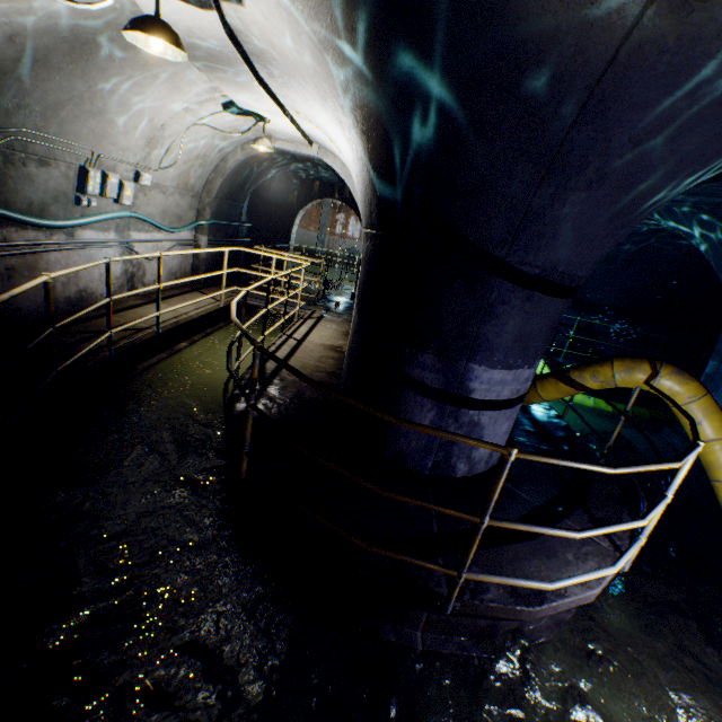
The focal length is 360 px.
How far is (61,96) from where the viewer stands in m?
4.47

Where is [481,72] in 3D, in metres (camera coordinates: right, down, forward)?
(0.73, -1.74, 2.18)

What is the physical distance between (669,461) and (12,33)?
6645mm

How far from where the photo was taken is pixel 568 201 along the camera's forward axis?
8.62 feet

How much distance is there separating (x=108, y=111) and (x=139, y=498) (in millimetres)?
5386

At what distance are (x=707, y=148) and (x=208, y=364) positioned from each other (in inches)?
300

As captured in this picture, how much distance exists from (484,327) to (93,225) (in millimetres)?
6514

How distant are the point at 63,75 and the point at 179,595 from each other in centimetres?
584

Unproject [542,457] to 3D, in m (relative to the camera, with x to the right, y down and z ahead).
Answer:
(1.04, 0.55, 2.07)

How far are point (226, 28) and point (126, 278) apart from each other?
5085mm

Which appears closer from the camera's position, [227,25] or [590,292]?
[227,25]

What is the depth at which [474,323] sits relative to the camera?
3211 mm

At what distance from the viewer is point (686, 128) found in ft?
7.41

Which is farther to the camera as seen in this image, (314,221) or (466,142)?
(314,221)

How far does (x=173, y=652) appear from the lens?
8.87 ft

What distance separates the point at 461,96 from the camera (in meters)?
2.33

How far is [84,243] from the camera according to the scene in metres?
5.79

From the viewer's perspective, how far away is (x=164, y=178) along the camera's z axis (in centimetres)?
732

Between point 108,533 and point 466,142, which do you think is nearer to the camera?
point 466,142

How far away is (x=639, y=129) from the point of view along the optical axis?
2.22m

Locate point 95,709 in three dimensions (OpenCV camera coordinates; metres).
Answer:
(-1.72, 2.25, 2.33)

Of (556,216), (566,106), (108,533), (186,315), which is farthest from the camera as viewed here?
(186,315)

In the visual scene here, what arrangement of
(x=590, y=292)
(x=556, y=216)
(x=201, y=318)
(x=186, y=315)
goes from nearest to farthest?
(x=556, y=216) → (x=186, y=315) → (x=201, y=318) → (x=590, y=292)
